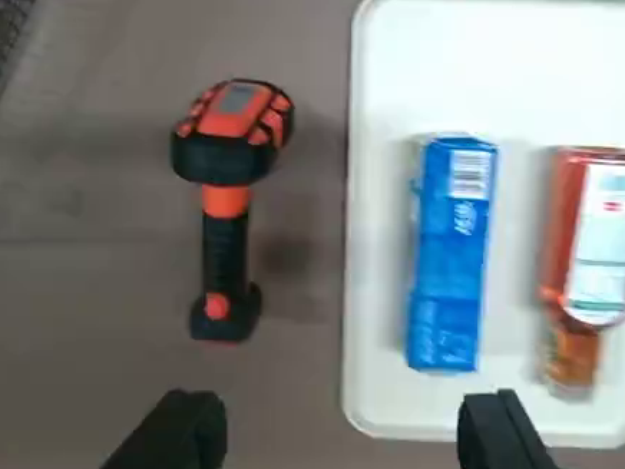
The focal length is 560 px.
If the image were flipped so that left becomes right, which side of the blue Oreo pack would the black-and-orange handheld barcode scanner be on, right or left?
right
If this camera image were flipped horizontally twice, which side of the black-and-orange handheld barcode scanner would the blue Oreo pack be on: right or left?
right
